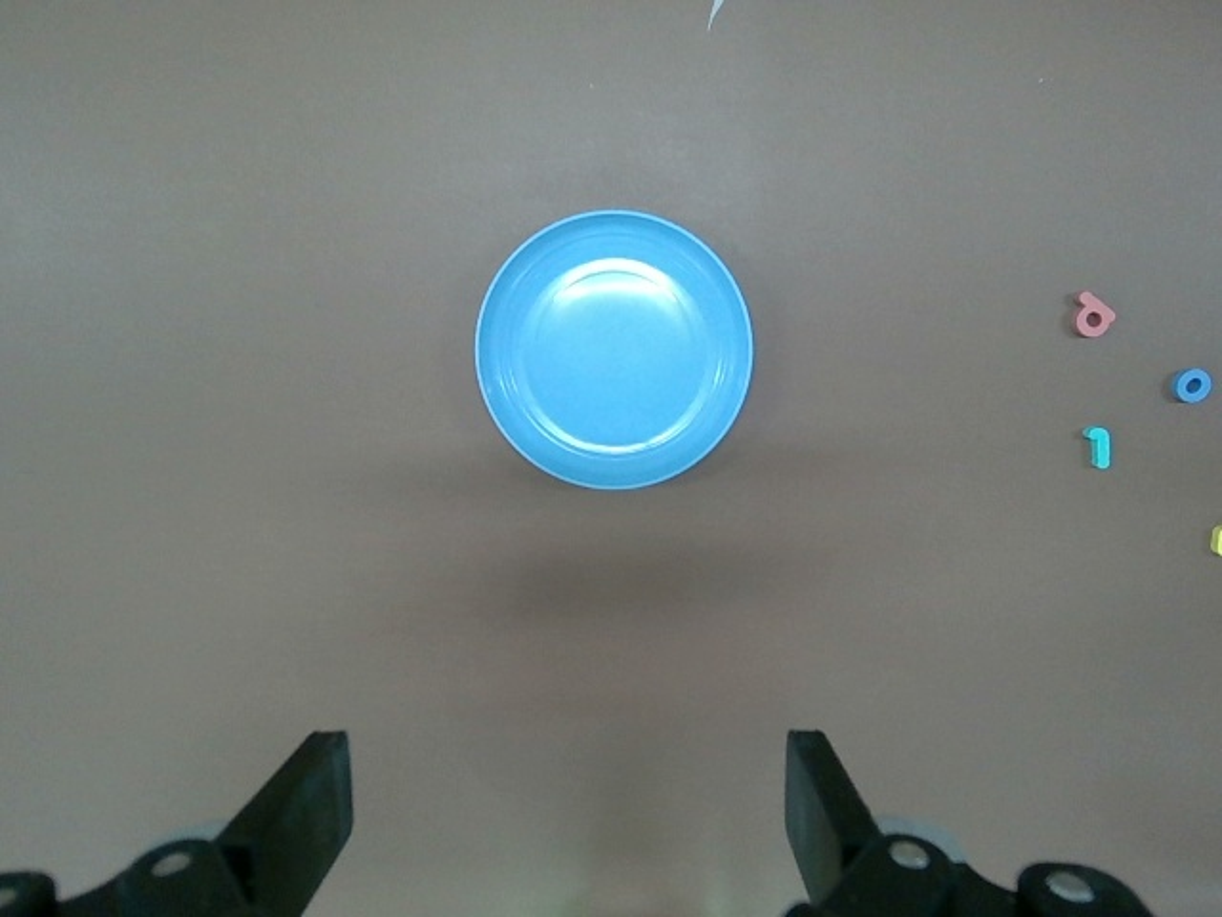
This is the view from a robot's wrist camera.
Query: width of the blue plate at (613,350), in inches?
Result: 7.8 in
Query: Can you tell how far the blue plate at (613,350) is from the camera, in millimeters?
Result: 539 mm
